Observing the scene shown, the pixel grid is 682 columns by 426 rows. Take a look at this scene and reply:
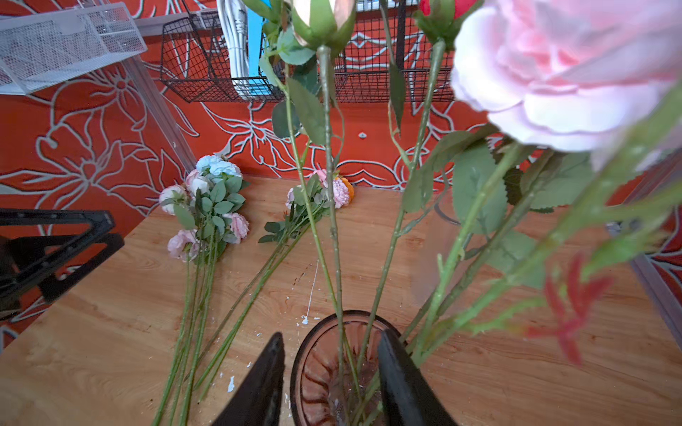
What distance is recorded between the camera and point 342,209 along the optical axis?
2.017ft

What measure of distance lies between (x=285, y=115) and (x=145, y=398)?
0.47 metres

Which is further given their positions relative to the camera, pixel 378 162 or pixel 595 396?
pixel 378 162

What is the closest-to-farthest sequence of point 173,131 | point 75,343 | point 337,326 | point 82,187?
point 337,326
point 75,343
point 82,187
point 173,131

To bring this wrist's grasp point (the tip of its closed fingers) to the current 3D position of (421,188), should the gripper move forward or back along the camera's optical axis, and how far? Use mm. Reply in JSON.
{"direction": "forward", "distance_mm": 45}

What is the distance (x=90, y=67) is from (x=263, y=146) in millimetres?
377

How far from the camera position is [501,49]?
2.77 inches

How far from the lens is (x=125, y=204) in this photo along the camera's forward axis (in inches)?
27.04

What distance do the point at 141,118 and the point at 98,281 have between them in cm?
43.6

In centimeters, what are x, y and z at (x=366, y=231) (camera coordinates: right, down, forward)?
(7.8, 5.7, 55.6)

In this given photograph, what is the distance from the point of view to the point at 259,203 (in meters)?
0.68

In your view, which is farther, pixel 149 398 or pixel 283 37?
pixel 149 398

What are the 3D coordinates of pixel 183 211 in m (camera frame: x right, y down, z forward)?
(-0.352, 0.012, 0.565)

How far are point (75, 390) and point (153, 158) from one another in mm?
569

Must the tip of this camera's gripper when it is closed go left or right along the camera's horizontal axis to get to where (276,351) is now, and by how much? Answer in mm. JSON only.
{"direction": "left", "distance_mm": 18}

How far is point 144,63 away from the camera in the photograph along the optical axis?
2.166ft

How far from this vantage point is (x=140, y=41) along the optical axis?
0.56 m

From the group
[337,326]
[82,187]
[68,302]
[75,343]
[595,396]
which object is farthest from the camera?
[82,187]

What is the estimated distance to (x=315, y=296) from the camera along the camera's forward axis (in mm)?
459

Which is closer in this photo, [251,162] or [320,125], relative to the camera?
[320,125]

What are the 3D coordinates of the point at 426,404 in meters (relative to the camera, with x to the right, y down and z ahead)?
(0.024, 0.047, 0.060)

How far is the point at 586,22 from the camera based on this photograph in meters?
0.06

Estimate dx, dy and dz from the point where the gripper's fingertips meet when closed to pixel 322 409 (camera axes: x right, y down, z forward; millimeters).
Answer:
(-7, 102, 96)

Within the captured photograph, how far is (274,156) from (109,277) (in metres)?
0.48

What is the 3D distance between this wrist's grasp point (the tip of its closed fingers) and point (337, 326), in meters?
0.12

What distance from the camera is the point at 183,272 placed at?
0.54 meters
